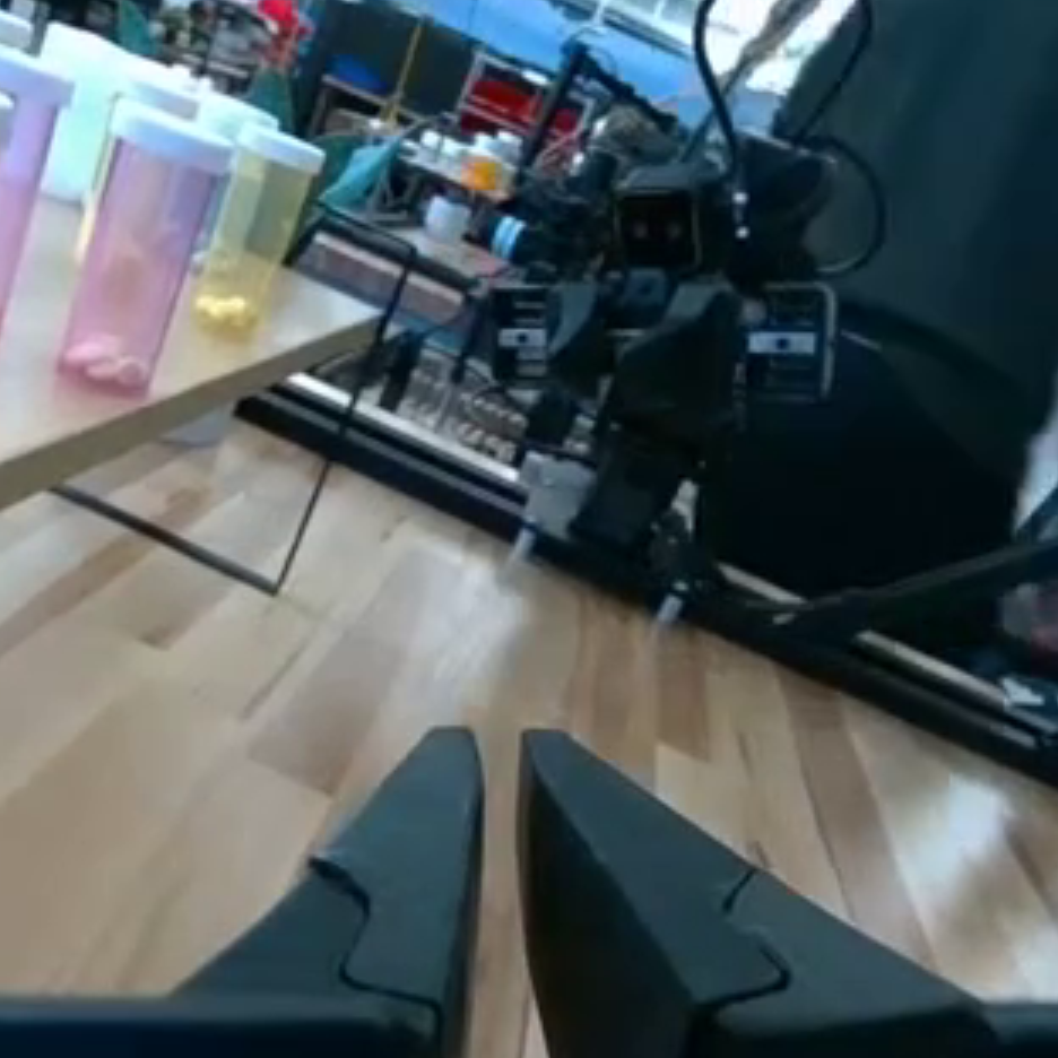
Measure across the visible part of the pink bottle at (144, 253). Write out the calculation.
True size ≈ 2.2 cm
Edge pixels: (94, 237), (188, 268)
Apparent size = √((188 - 94)² + (268 - 237)²) = 99 px
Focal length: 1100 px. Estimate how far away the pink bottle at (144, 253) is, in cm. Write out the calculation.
Distance from the camera = focal length · true size / apparent size = 1100 · 2.2 / 99 = 24.4 cm
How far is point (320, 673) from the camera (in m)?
0.490
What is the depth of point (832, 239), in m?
0.697
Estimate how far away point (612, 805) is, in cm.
8.6
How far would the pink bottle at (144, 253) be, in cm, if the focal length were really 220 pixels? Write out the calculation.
Distance from the camera = focal length · true size / apparent size = 220 · 2.2 / 99 = 4.9 cm
